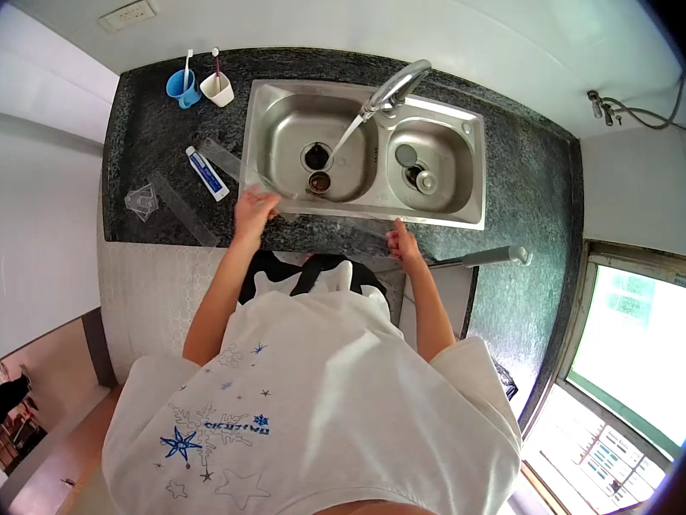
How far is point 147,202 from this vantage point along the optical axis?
61.2 cm

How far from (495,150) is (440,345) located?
2.245 ft

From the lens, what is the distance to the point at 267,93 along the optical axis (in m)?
0.624

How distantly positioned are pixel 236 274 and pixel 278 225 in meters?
0.254

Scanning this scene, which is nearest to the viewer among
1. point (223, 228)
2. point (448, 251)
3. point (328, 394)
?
point (328, 394)

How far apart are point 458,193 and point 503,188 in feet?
0.566

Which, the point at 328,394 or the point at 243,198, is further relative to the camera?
the point at 243,198

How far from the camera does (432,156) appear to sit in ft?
2.839

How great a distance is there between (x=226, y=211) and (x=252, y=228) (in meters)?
0.230

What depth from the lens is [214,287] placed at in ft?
1.448

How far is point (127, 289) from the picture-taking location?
134.1cm

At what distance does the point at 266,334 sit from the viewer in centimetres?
36.2

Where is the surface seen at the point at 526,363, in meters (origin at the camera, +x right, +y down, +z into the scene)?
(0.833, 0.469, 0.908)

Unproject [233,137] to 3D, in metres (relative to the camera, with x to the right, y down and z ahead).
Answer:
(-0.299, -0.334, 0.631)

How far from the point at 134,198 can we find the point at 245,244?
0.486 metres

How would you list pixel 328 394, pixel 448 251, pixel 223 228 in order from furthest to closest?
pixel 448 251 → pixel 223 228 → pixel 328 394

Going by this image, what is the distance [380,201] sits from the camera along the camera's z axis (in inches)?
28.80

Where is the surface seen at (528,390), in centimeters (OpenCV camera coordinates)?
(92.5, 64.4, 93.9)

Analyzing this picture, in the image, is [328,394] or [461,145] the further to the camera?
[461,145]

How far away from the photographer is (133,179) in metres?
0.600

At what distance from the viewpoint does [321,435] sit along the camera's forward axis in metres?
0.196

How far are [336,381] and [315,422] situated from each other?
0.237 feet

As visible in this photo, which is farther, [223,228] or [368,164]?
[368,164]
